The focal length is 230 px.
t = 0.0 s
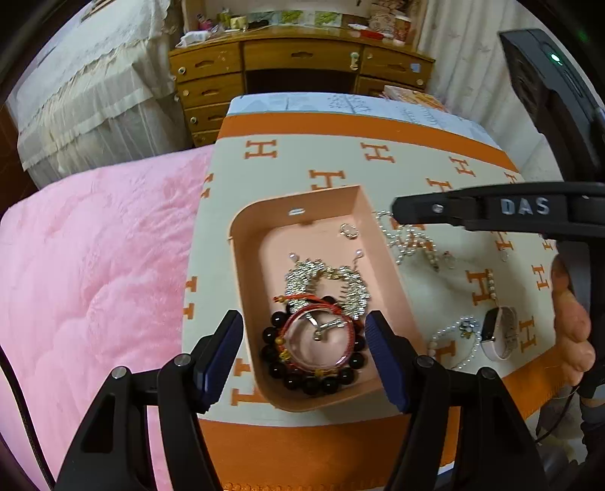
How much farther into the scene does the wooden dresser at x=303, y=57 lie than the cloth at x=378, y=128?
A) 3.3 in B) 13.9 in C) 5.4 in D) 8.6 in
B
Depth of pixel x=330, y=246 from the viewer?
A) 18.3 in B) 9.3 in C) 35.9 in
B
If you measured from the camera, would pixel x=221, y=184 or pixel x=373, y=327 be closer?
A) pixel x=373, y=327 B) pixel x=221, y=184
A
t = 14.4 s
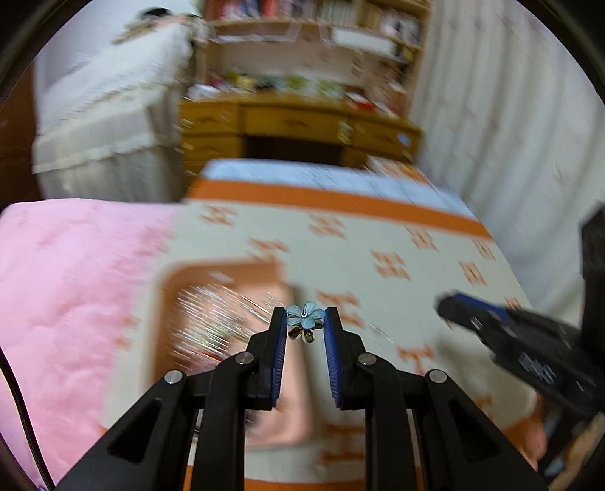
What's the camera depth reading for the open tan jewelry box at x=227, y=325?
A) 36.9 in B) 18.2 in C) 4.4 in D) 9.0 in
D
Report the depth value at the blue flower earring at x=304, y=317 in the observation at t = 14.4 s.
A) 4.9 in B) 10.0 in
A
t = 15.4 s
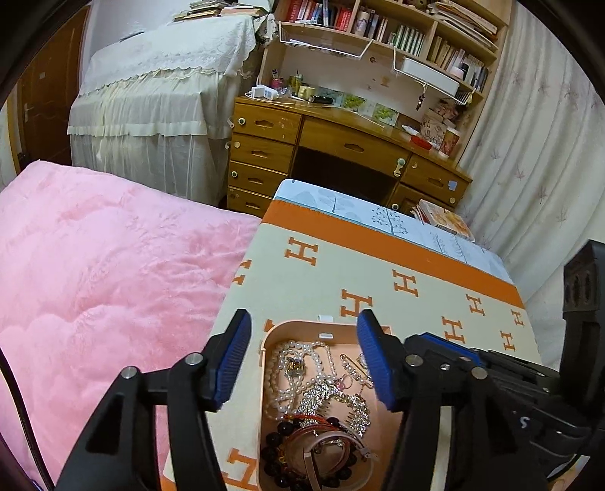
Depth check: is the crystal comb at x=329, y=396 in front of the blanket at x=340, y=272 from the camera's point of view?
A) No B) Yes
B
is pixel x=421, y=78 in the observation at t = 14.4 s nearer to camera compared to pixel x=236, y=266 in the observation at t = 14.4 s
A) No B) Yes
A
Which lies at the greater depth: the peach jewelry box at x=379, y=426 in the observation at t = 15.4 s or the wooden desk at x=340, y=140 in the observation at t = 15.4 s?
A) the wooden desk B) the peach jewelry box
A
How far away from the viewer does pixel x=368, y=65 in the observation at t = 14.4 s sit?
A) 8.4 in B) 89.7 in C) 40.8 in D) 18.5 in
C
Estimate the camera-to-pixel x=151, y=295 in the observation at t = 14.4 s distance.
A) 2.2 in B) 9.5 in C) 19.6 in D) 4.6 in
B
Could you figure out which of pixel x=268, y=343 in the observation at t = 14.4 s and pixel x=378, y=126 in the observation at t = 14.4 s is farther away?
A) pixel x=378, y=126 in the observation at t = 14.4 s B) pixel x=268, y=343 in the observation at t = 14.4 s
A
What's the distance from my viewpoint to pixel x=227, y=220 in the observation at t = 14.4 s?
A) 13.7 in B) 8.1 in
A
